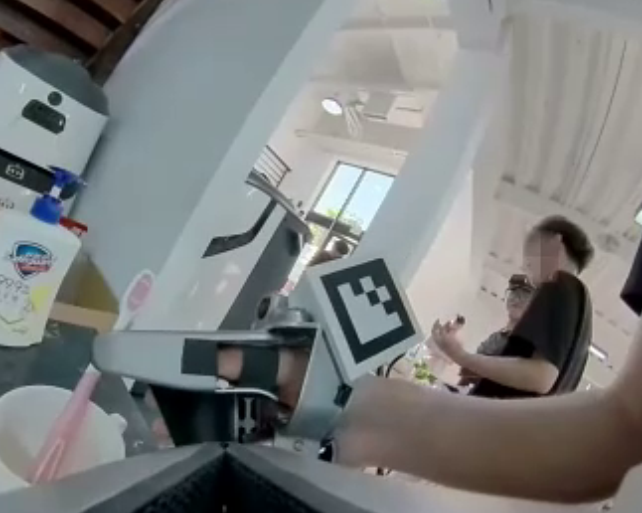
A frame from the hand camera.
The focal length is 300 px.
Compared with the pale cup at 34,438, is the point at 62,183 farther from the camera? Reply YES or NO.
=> YES.
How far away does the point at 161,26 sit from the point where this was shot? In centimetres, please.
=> 141.6cm.
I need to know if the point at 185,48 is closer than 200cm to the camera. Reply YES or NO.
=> YES.
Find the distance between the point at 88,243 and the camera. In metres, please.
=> 0.891m.
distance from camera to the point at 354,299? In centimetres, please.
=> 17.3cm.
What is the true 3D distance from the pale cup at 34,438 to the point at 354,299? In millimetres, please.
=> 202mm.
